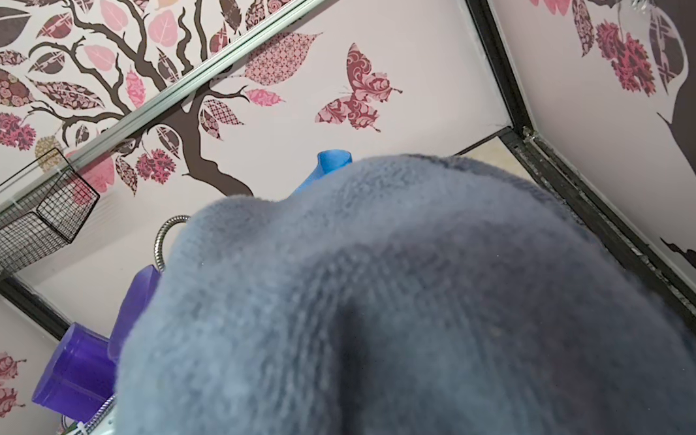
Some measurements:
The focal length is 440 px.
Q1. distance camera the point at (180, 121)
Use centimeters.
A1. 90.3 centimeters.

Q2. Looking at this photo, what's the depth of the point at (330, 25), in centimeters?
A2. Looks like 83.4 centimeters.

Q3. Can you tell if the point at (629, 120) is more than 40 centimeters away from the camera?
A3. yes

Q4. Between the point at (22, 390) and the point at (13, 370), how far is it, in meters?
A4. ~0.050 meters

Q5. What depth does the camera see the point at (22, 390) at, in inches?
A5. 40.3 inches or so.

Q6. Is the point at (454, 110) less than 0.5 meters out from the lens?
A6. no

